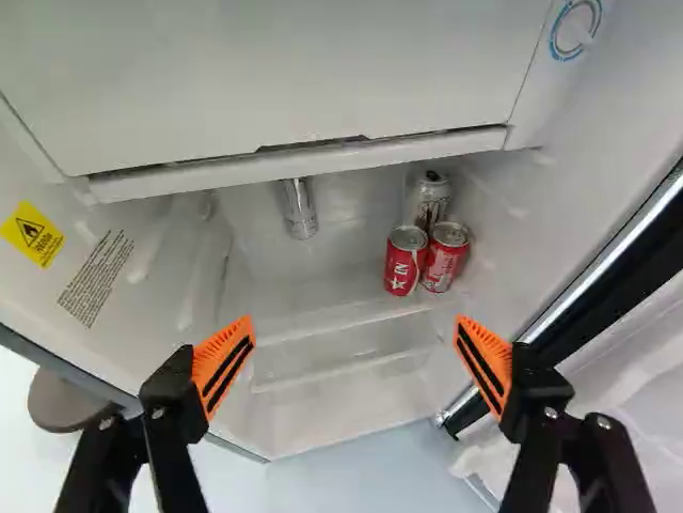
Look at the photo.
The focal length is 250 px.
Q1. The silver can at column 431, row 198 closer than 20 inches to the lens? True or false?
A1. true

Q2. Pixel column 126, row 255 closer than 5 inches to the lens? True or false?
A2. false

Q3. Pixel column 507, row 217 closer than 6 inches to the lens? True or false?
A3. false

Q4. Pixel column 93, row 472 closer than 7 inches to the lens? True or false?
A4. true

